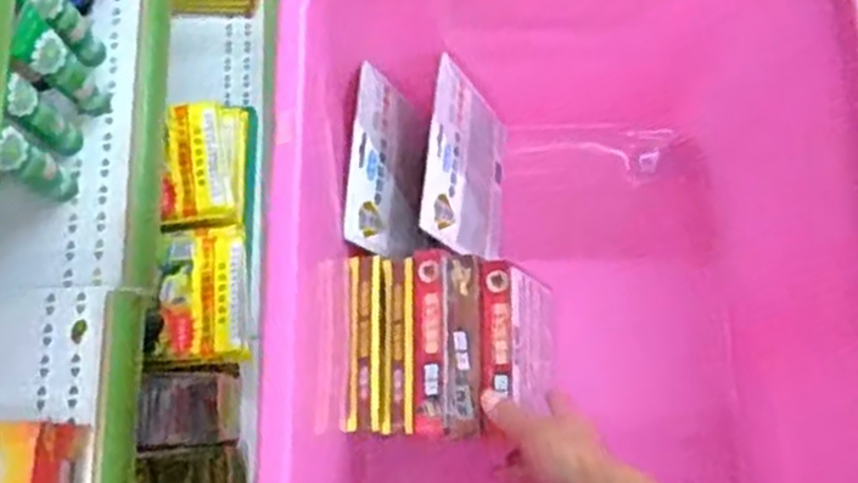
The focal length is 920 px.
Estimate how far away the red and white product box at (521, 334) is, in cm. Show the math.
Opposite edges: (516, 264), (518, 403)
True size ≈ 11.2 cm
Apparent size = sqrt((518 - 516)^2 + (403 - 264)^2) = 139 px
Distance = focal length * true size / apparent size = 920 * 11.2 / 139 = 74.1 cm
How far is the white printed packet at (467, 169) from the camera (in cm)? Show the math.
Opposite edges: (465, 72), (459, 255)
True size ≈ 15.7 cm
Apparent size = sqrt((465 - 459)^2 + (255 - 72)^2) = 183 px
Distance = focal length * true size / apparent size = 920 * 15.7 / 183 = 78.9 cm
